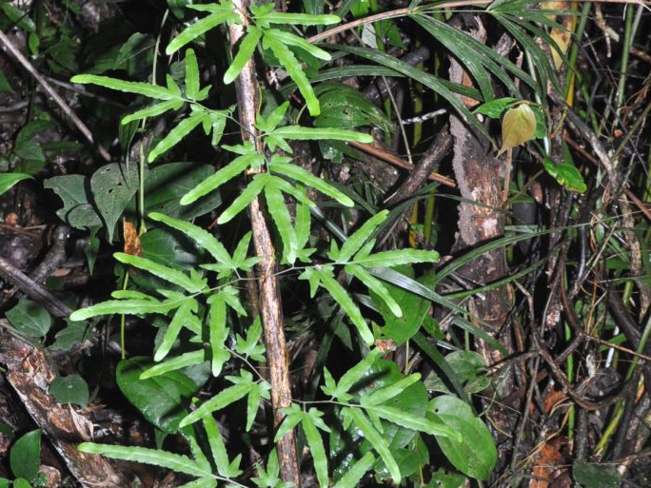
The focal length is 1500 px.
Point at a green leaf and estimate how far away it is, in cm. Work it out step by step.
Location: (150, 458)
Opposite edges: (80, 444), (211, 471)
Span in pixels = √((211 − 80)² + (471 − 444)²) = 134 px
True span ≈ 11.8 cm
Depth = focal length × true span / span in pixels = 1500 × 11.8 / 134 = 132.1 cm
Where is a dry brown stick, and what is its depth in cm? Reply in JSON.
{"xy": [9, 46], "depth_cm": 205.3}
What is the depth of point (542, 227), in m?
1.797
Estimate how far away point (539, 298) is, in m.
1.843
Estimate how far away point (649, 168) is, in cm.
187.0
